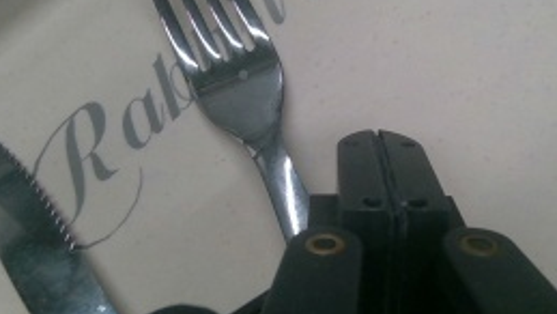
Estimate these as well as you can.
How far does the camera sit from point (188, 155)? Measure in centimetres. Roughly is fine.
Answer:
12 centimetres
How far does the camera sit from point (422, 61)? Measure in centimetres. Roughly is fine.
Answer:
12 centimetres
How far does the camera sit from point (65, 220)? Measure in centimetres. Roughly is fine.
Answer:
12 centimetres
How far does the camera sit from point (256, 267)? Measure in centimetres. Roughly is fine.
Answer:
11 centimetres
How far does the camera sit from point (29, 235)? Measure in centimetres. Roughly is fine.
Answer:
12 centimetres
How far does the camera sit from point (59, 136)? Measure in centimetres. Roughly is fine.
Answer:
13 centimetres
